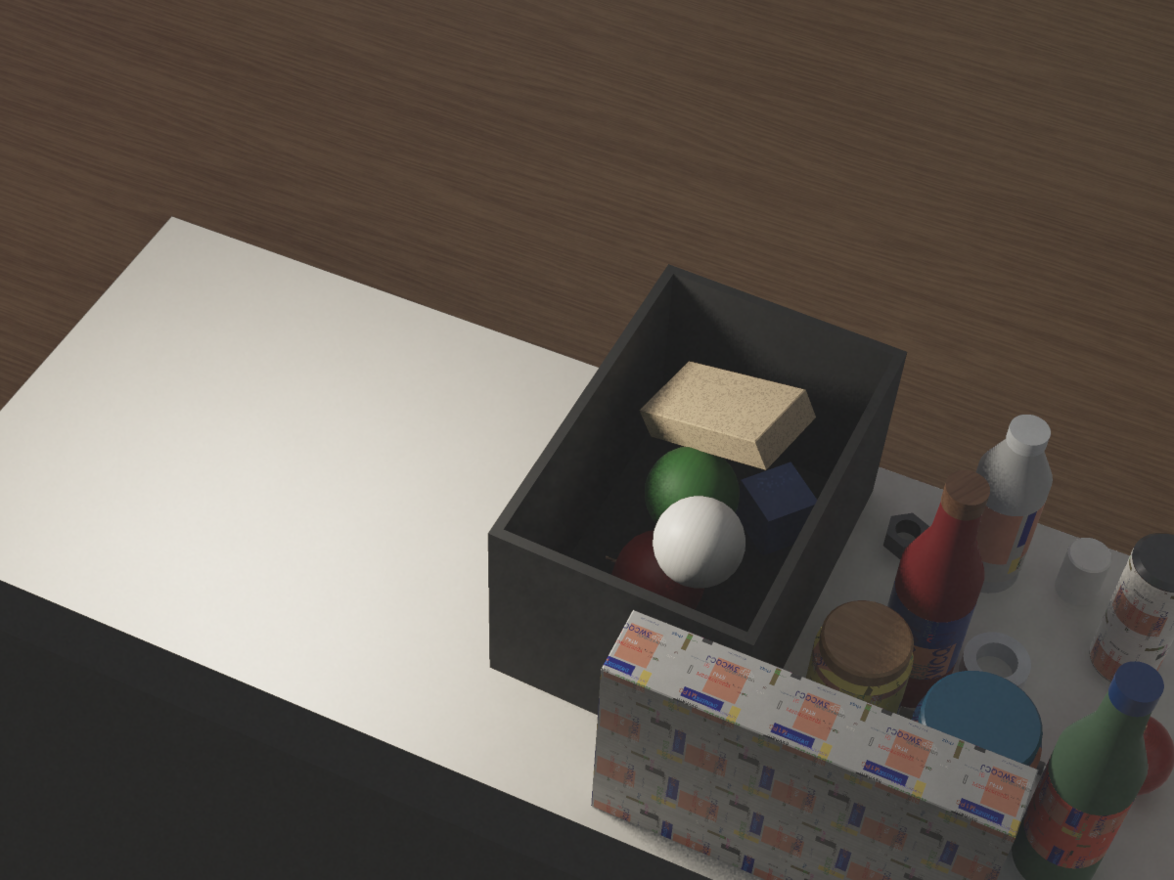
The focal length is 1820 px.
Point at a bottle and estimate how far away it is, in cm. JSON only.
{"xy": [941, 583], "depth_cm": 126.4}
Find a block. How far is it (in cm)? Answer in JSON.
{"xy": [774, 507], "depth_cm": 143.5}
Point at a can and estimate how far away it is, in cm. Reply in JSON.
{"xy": [1139, 609], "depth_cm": 132.3}
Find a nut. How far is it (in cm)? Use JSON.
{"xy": [903, 526], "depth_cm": 147.9}
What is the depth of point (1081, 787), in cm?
118.0
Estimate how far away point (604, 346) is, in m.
2.901
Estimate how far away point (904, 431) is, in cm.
280.7
